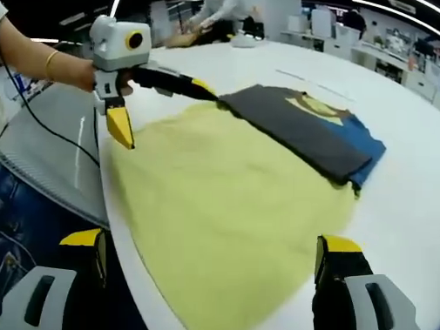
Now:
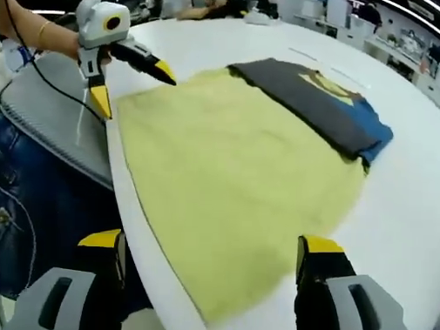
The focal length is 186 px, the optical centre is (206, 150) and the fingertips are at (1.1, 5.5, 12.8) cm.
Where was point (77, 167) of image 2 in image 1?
[74, 212]
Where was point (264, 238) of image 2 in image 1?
[254, 271]
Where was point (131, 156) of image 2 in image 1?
[125, 201]
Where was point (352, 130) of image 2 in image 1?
[341, 152]
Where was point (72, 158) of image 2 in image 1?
[69, 204]
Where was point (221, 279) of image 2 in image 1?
[215, 311]
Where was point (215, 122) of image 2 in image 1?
[203, 161]
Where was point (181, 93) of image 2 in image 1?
[170, 133]
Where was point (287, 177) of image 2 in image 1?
[275, 211]
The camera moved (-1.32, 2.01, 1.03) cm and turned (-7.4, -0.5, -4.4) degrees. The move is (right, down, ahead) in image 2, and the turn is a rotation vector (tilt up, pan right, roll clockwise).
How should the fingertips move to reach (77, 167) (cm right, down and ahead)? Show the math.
Same point in image 1: (74, 212)
Lens distortion: too large to triangulate
Estimated depth ≈ 17.8 cm
Right of the camera ≈ -15.2 cm
Down from the camera ≈ 2.0 cm
From the fingertips = (right, down, depth) - fingertips = (-15.2, 2.0, 17.8) - (1.1, 5.5, 12.8) = (-16.3, -3.5, 5.0) cm
Would the fingertips close on that exact spot? no
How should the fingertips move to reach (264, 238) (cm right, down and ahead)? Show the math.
Same point in image 1: (254, 271)
Lens distortion: noticeable, but triangulation still works here
With the camera's turn undone = (254, 271) rotated by (7.4, 0.5, 4.4) degrees = (244, 243)
Parallax in x = 244 - 264 = -20 px
Pixels from centre = 244 - 206 = 38 px
Depth = (focal length · move right - pixels from centre · move ahead) / parallax = (186 · (-1.32) - 38 · 1.03) / (-20) = (-245.52 - 39.14) / (-20) = -284.66 / (-20) = 14.2 cm
Right of the camera ≈ 5.0 cm
Down from the camera ≈ 7.6 cm
From the fingertips = (right, down, depth) - fingertips = (5.0, 7.6, 14.2) - (1.1, 5.5, 12.8) = (3.9, 2.1, 1.4) cm
Would the fingertips close on that exact spot? no
